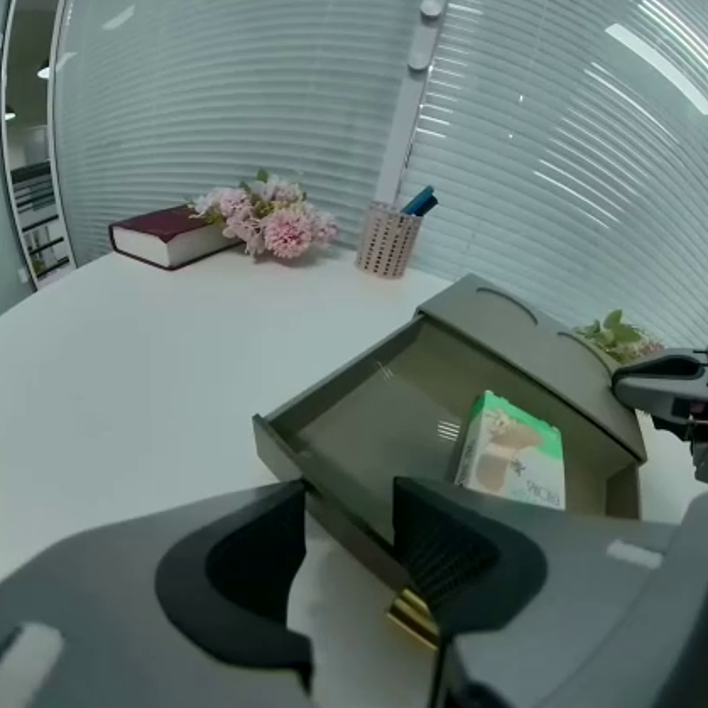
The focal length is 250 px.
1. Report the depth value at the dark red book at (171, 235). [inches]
The depth of the dark red book at (171, 235) is 10.0 in.
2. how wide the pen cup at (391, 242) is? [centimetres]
Side to side, the width of the pen cup at (391, 242) is about 7.0 cm.
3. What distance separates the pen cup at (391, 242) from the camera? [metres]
From the viewpoint of this photo, the pen cup at (391, 242) is 0.333 m away.
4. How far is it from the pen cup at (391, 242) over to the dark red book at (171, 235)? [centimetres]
Between the pen cup at (391, 242) and the dark red book at (171, 235), the distance is 28.6 cm.
